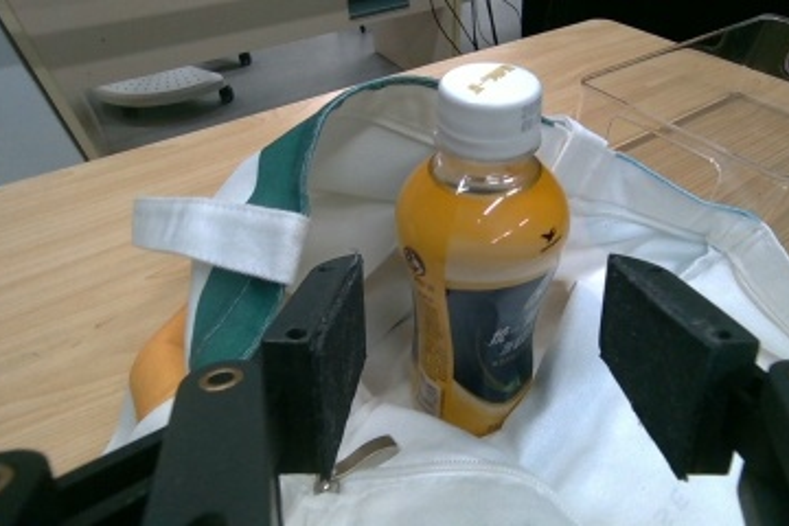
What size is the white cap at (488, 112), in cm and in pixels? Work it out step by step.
Physical size ~ 2.8 cm
Opposite edges: (439, 112), (540, 112)
Apparent size = 540 - 439 = 101 px
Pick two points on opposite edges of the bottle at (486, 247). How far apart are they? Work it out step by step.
Physical size ~ 5.3 cm
Opposite edges: (398, 226), (556, 265)
Apparent size = sqrt((556 - 398)**2 + (265 - 226)**2) = 163 px
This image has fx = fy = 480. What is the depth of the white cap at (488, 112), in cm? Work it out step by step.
Distance from the camera = focal length * physical size / apparent size = 480 * 2.8 / 101 = 13.3 cm
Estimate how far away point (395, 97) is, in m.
0.183
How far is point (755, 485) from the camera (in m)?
0.064
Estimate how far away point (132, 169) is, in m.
0.403
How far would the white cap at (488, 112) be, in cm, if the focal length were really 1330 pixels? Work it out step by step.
Distance from the camera = focal length * physical size / apparent size = 1330 * 2.8 / 101 = 36.9 cm
